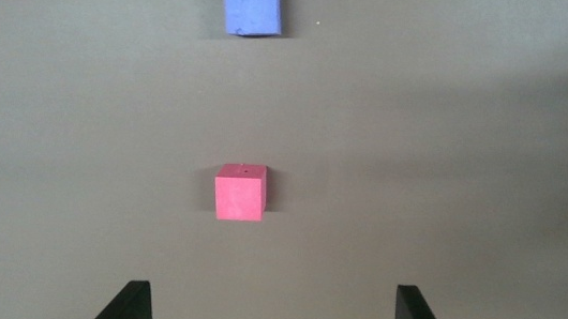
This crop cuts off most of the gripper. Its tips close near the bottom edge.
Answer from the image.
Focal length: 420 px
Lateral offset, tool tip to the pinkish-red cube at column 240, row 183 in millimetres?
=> left by 67 mm
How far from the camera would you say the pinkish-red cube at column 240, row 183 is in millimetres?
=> ~538 mm
